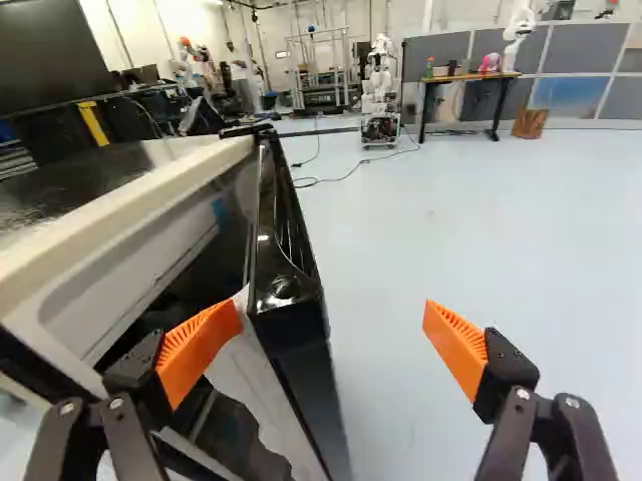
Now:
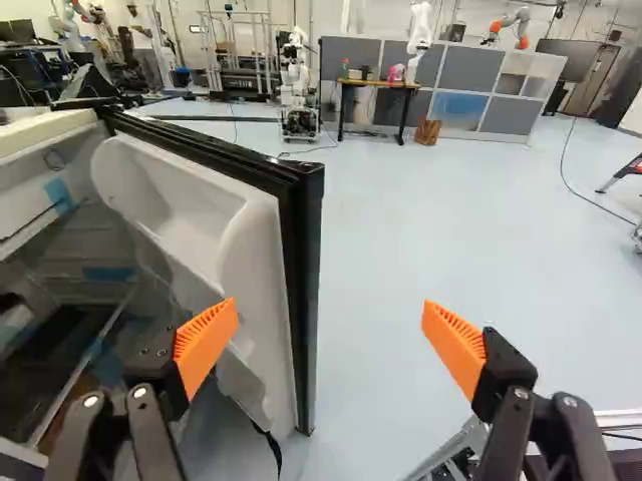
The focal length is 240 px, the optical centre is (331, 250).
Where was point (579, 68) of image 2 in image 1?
out of view
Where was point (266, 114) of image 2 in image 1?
[346, 124]
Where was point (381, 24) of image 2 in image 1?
[467, 16]
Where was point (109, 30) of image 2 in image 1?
[213, 66]
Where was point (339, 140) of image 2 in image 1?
[421, 142]
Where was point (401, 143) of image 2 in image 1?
[496, 139]
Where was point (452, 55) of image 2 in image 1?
[559, 35]
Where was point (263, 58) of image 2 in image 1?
[341, 71]
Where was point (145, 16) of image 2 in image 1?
[240, 50]
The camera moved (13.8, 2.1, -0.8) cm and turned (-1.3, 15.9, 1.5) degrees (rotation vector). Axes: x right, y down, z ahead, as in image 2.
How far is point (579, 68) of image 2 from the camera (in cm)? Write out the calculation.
Same point in image 1: out of view, so can't triangulate
Estimated depth ≈ 626.3 cm
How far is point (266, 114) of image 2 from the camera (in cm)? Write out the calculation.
Same point in image 1: (346, 124)
Lens distortion: small
Without the rotation = (346, 124) rotated by (1.3, -15.9, -1.5) degrees = (275, 114)
Parallax in x = 275 - 266 = 9 px, too small to triangulate
Estimated depth ≈ 437.2 cm
